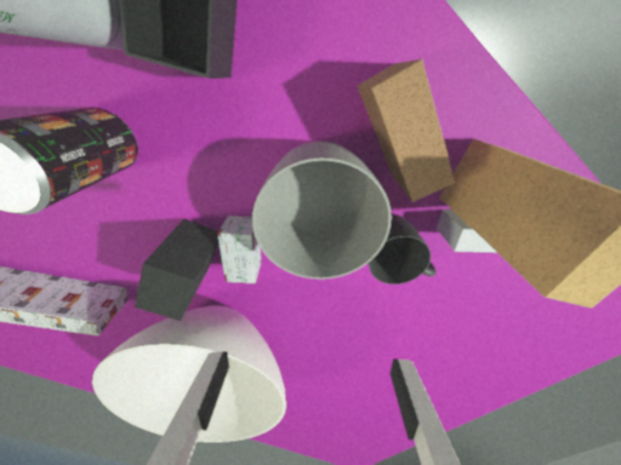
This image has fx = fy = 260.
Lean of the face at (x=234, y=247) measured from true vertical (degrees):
90
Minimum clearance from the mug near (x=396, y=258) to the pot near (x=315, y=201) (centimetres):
1.1
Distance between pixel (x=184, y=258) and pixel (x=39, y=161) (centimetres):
13.9
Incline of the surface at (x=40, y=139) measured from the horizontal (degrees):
90
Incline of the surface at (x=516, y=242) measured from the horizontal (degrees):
90
